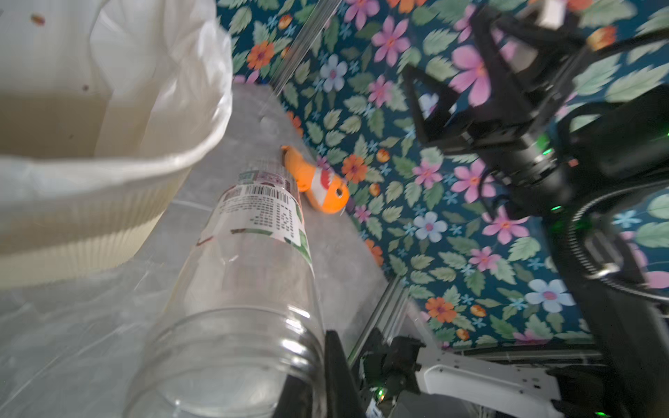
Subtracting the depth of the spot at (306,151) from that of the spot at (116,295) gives -44 cm.
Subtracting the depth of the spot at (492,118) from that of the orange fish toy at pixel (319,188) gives 40 cm.
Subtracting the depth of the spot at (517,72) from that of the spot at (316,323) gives -9 cm.
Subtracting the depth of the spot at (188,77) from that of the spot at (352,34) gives 40 cm.
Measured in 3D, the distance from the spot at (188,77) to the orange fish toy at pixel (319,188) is 42 cm.
